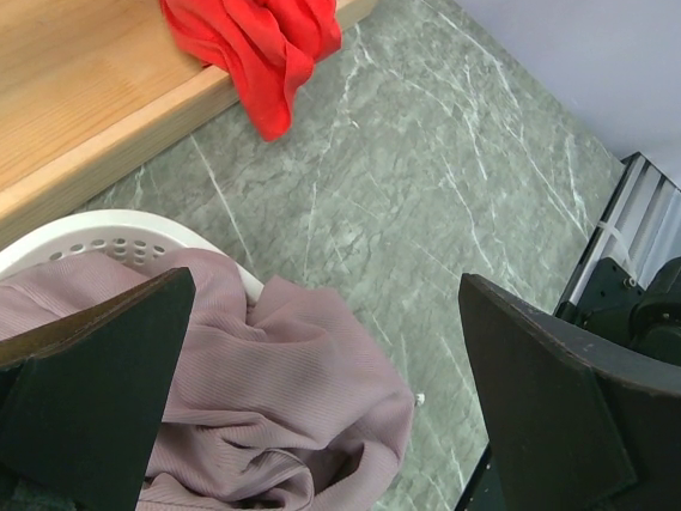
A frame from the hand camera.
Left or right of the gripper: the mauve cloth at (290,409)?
left
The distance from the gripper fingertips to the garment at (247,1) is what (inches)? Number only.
11.1
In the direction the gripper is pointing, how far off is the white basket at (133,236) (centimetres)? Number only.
9.3
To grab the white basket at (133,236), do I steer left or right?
left
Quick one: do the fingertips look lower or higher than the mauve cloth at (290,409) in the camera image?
higher
